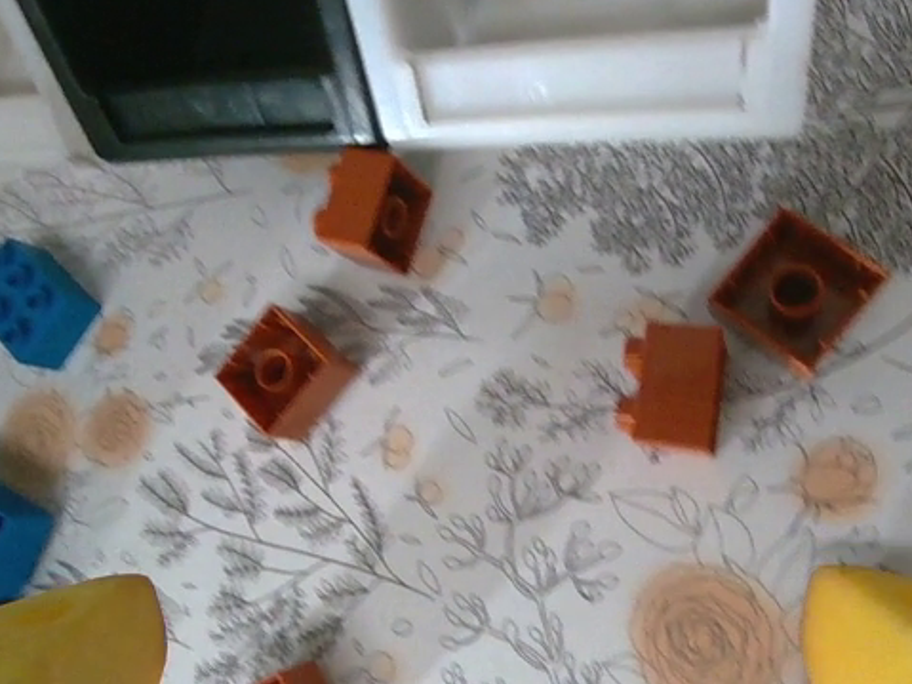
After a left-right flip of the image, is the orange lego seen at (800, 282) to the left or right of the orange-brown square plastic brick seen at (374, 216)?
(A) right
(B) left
(B)

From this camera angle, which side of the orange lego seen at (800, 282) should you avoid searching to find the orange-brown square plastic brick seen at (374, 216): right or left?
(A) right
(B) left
(A)

